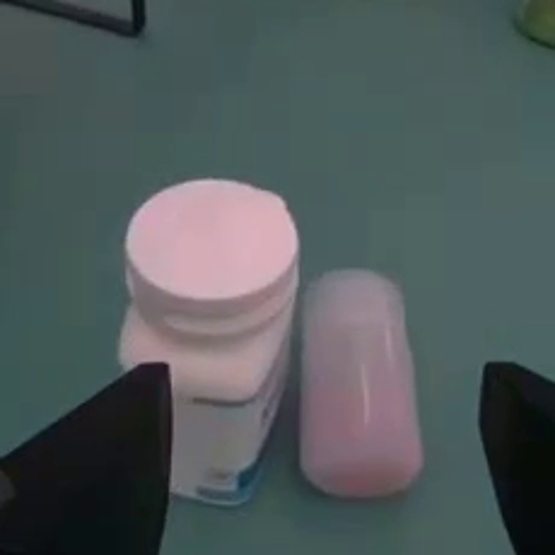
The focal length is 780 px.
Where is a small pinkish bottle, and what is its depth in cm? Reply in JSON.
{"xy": [358, 384], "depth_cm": 21.0}
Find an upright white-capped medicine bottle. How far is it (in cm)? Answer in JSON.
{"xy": [211, 329], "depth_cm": 16.9}
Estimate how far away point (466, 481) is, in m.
0.226
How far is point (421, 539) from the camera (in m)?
0.214
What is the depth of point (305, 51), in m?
0.373
